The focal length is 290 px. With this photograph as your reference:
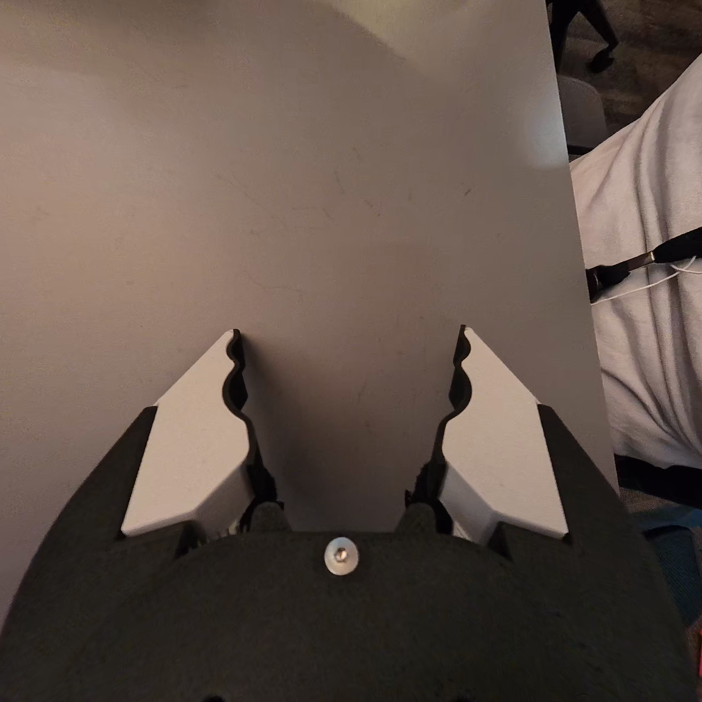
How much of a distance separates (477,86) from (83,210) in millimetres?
248

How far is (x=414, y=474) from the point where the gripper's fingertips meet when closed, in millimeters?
89

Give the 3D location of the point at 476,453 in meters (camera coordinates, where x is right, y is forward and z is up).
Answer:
(0.031, 0.072, -0.025)

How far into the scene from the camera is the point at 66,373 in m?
0.13

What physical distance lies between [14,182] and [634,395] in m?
0.42

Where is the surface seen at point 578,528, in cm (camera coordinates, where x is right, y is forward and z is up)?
(4.4, 5.7, -3.5)

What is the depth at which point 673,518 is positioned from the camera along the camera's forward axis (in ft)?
3.26

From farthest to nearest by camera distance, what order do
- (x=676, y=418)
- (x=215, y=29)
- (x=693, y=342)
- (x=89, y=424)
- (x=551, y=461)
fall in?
(x=676, y=418) > (x=693, y=342) > (x=215, y=29) > (x=89, y=424) > (x=551, y=461)

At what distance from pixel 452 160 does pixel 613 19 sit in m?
1.95

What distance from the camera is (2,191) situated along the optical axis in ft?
0.45

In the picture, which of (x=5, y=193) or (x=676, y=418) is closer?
(x=5, y=193)

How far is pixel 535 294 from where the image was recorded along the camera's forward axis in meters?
0.19

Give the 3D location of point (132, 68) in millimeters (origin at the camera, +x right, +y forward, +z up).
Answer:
(-115, 154, 148)

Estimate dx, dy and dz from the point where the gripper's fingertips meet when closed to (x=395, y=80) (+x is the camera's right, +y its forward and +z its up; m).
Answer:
(0.029, 0.034, 0.157)

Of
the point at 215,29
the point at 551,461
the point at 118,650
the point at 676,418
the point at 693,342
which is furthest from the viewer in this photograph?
the point at 676,418

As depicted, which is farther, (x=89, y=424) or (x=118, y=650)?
(x=89, y=424)

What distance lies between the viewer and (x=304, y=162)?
168 mm

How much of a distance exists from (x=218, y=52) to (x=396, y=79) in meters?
0.10

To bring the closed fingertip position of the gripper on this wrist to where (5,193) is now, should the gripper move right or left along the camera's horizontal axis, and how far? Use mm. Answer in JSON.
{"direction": "left", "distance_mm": 160}

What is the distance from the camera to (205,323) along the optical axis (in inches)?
5.83

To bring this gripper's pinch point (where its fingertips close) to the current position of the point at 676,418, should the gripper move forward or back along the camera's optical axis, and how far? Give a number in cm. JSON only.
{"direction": "forward", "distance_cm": 7.3}

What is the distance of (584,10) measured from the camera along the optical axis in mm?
1036

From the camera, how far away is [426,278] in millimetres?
176

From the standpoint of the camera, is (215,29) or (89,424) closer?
(89,424)

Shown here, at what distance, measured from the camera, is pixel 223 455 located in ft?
0.24

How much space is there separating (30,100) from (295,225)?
13.7cm

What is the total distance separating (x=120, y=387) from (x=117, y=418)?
0.045ft
